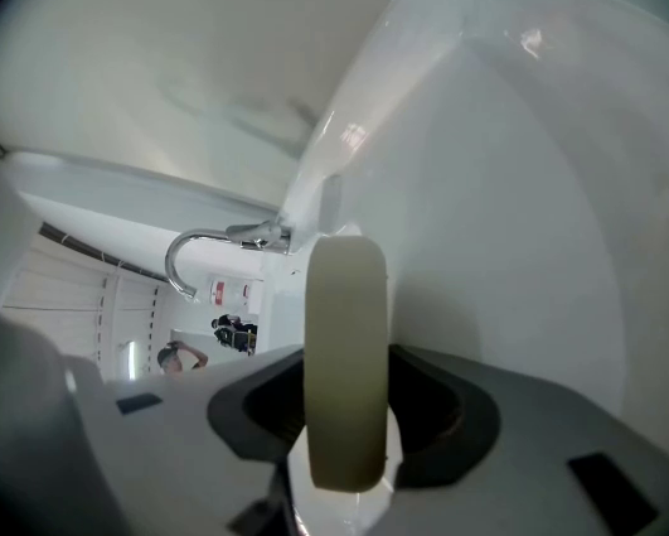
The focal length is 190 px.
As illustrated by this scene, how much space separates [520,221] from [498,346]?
0.052 m

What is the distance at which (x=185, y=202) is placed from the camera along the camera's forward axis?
0.563 m

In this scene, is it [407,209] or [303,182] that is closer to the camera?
[407,209]

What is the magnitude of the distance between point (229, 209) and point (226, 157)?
25.0 centimetres

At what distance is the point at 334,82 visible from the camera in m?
0.226

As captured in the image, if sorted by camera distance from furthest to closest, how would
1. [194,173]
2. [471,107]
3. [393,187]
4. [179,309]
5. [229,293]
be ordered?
1. [179,309]
2. [229,293]
3. [194,173]
4. [393,187]
5. [471,107]

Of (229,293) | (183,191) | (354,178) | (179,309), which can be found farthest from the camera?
(179,309)

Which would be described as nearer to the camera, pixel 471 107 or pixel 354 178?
pixel 471 107

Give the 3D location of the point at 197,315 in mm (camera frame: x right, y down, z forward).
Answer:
(-2966, 1067, 3663)

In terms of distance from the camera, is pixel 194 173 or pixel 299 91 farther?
pixel 194 173

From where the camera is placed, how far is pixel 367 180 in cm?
17.5

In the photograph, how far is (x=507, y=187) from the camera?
0.198ft

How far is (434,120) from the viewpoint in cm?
9.9

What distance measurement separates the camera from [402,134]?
0.129 meters

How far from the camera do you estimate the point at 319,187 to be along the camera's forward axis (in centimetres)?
26.9

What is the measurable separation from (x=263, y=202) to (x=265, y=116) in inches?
13.81

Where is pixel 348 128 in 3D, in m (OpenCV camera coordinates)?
(0.013, -0.156, 0.181)

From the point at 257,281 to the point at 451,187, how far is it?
5.651 ft

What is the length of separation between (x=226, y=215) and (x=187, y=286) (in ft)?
1.227

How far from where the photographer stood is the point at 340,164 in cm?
22.8

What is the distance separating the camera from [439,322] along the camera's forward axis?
0.299 ft

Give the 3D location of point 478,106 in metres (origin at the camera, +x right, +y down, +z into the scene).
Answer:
(0.079, -0.089, 0.068)

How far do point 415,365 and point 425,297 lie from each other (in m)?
0.038
